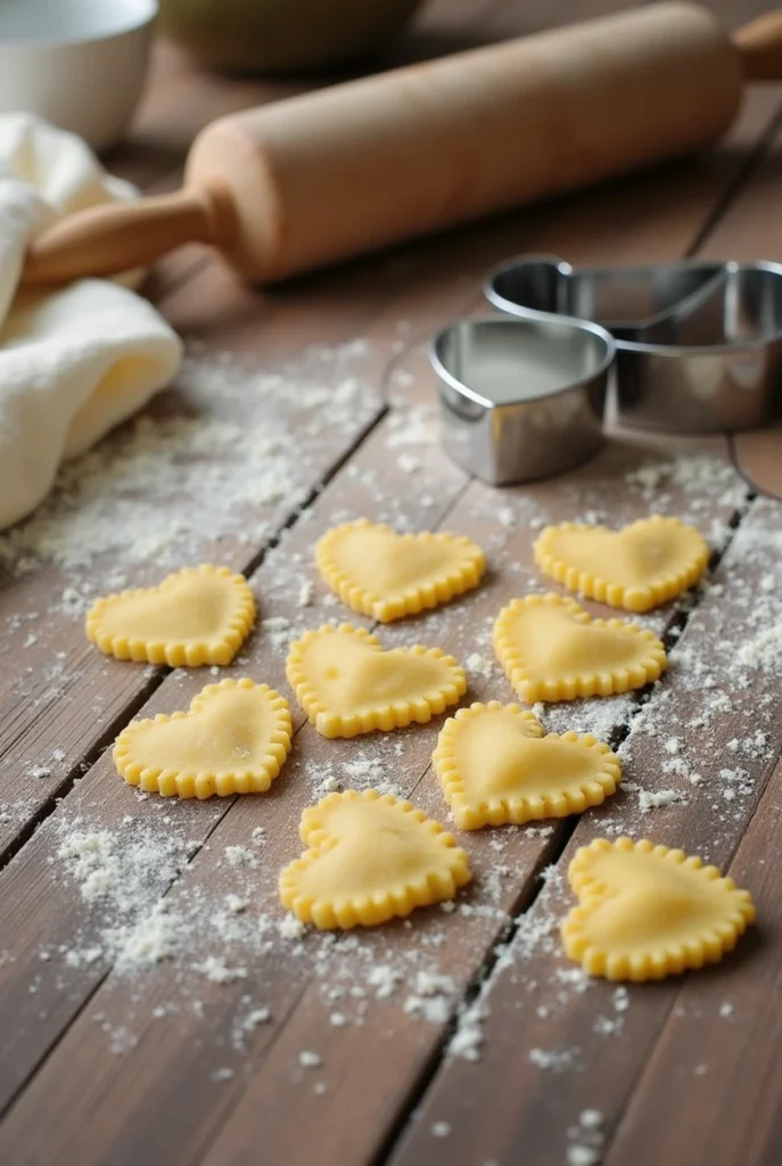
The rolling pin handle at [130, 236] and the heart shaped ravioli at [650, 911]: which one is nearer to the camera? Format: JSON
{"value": "heart shaped ravioli"}

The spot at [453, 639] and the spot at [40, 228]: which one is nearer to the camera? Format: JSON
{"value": "spot at [453, 639]"}

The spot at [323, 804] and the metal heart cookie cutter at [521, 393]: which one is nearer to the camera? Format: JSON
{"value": "spot at [323, 804]"}

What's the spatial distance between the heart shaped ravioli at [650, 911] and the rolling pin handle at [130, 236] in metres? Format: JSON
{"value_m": 0.392}

